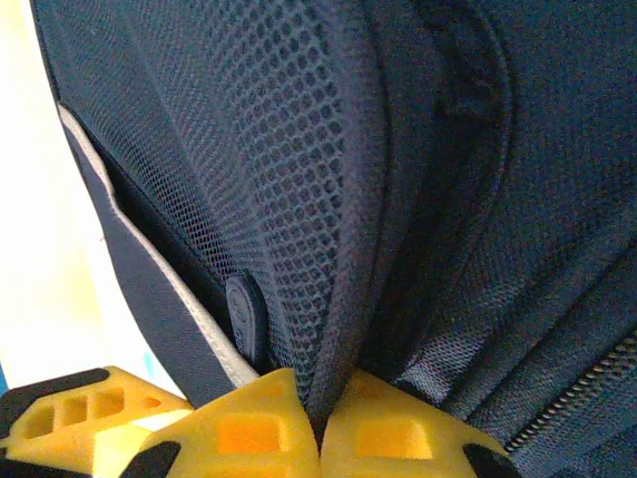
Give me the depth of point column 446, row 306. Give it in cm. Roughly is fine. 9 centimeters
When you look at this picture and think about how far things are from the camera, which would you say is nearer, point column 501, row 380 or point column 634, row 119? Point column 634, row 119
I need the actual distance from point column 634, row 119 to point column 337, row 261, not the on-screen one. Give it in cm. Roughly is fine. 5 centimeters
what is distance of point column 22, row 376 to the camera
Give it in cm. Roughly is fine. 62 centimeters
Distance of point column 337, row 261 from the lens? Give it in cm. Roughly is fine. 7 centimeters
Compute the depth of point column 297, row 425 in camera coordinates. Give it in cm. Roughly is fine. 7 centimeters
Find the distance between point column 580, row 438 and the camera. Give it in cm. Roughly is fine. 8 centimeters
